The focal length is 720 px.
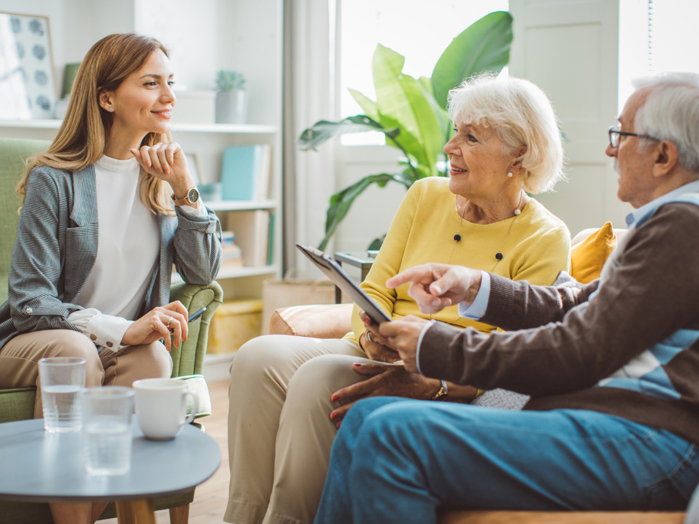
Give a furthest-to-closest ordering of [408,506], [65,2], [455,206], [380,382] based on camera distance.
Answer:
[65,2], [455,206], [380,382], [408,506]

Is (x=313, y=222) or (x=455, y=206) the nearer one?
(x=455, y=206)

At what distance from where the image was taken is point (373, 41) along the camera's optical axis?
3724mm

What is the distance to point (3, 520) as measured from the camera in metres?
1.61

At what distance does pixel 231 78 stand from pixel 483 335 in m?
2.73

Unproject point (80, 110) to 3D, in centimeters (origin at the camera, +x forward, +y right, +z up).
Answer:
(191, -71, 40)

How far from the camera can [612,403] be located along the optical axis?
114 cm

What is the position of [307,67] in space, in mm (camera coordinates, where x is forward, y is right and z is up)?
(3779, -221, 1025)

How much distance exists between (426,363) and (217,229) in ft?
3.28

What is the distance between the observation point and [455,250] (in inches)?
70.2

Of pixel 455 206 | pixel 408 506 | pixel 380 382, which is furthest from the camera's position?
pixel 455 206

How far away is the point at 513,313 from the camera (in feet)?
4.81

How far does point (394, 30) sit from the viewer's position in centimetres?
366

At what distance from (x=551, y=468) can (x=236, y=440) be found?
0.79m

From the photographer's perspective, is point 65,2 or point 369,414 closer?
point 369,414

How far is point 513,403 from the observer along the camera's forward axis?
4.93ft

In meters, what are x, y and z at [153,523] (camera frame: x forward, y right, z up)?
(1.13, -0.31, -0.41)

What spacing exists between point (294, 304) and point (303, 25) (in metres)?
1.51

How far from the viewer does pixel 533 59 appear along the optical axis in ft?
9.51

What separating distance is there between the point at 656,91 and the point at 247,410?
106 cm

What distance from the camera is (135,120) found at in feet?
6.36

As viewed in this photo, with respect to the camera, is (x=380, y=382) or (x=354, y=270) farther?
(x=354, y=270)

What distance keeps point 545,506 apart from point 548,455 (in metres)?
0.08
